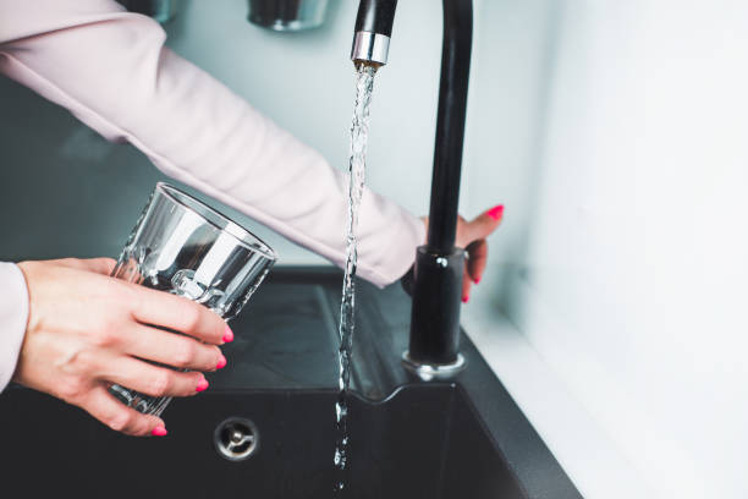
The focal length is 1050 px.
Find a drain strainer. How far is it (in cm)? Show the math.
Position in the image: (236, 439)
Endpoints: (213, 438), (258, 439)
Size in the image = sqrt((258 - 213)**2 + (439 - 438)**2) = 45 px
Actual size ~ 3.0 cm
Distance = focal length * actual size / size in the image = 1050 * 3.0 / 45 = 70.0 cm
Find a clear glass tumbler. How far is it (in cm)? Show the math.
Position in the image: (191, 263)
Endpoints: (139, 410), (208, 207)
Size in the image = sqrt((208 - 139)**2 + (410 - 207)**2) = 214 px
Actual size ~ 11.8 cm
Distance = focal length * actual size / size in the image = 1050 * 11.8 / 214 = 57.9 cm
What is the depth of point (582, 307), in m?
0.704
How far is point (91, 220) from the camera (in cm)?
93.7
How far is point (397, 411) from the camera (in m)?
0.712
